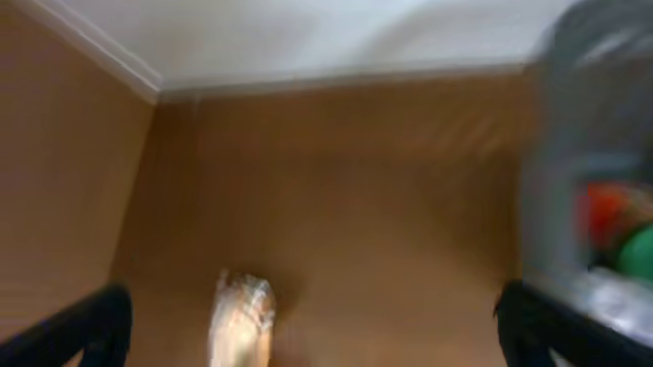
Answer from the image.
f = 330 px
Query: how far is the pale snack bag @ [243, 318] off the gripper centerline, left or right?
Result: 12.3 centimeters left
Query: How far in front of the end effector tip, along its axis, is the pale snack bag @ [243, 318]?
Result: 27.8 centimeters
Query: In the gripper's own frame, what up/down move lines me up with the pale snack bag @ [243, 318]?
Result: 31.8 centimeters down
